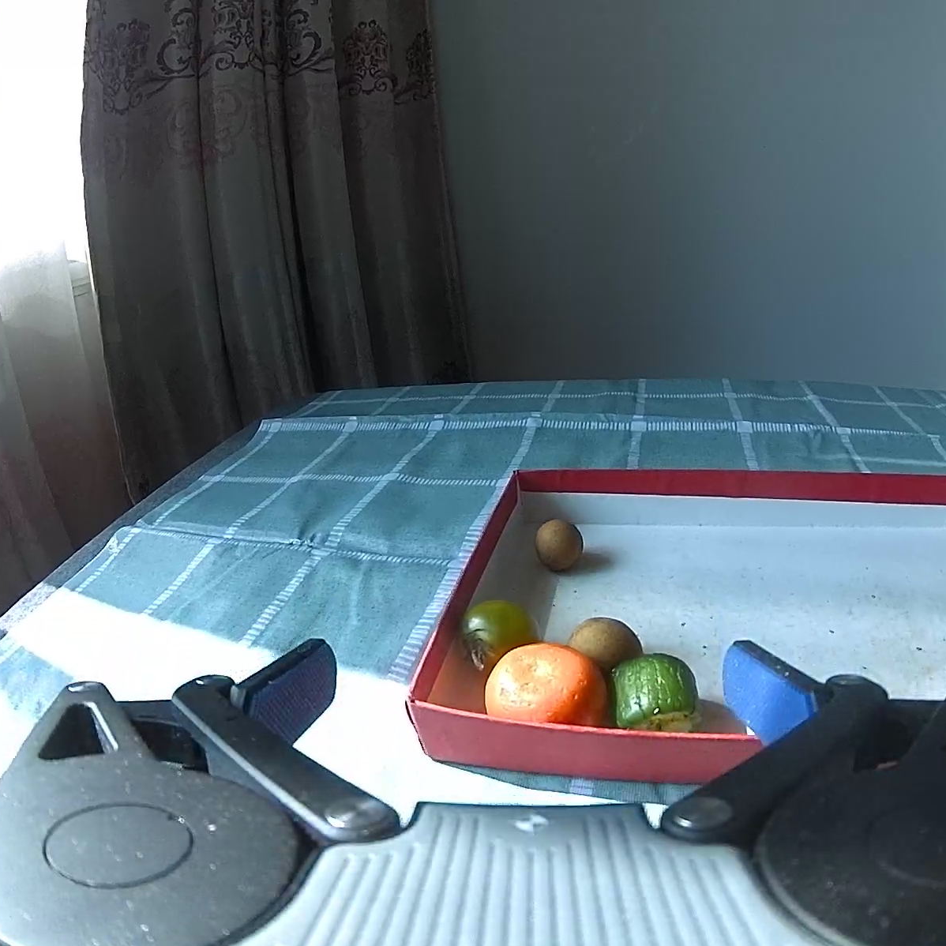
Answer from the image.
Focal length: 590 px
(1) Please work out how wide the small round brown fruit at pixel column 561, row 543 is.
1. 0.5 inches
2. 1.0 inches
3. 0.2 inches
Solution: 2
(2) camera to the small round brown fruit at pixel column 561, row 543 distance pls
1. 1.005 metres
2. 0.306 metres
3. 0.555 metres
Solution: 2
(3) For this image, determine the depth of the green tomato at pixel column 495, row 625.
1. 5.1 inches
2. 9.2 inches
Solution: 2
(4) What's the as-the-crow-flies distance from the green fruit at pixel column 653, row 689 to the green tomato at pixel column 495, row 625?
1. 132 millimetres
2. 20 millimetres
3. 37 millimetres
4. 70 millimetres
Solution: 4
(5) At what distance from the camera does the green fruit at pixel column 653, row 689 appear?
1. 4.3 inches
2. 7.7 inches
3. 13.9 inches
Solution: 2
